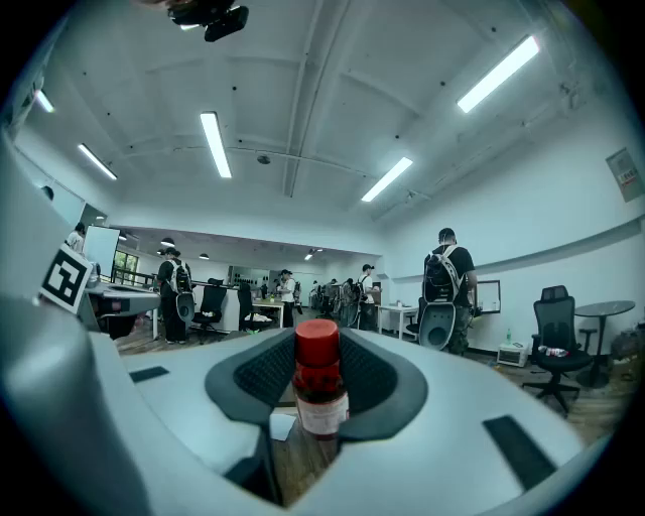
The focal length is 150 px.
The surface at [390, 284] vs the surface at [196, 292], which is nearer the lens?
The surface at [196, 292]
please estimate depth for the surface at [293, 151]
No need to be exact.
8 ft
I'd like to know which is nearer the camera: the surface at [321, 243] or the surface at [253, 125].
The surface at [253, 125]
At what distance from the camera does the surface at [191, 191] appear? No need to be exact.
10 ft
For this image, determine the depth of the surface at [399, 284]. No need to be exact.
12 ft
